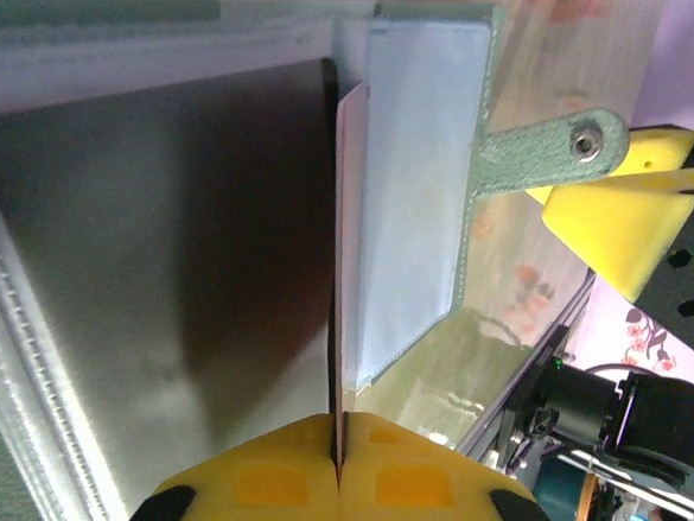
closest between the point at (x=46, y=230) and the point at (x=628, y=110): point at (x=46, y=230)
range to the point at (x=677, y=237) (cm): 13
depth reading for the point at (x=554, y=273) (cm): 40
depth order the point at (x=519, y=247) vs the point at (x=323, y=161) - farther: point at (x=519, y=247)
the point at (x=160, y=52) z distance from camera (cm): 7
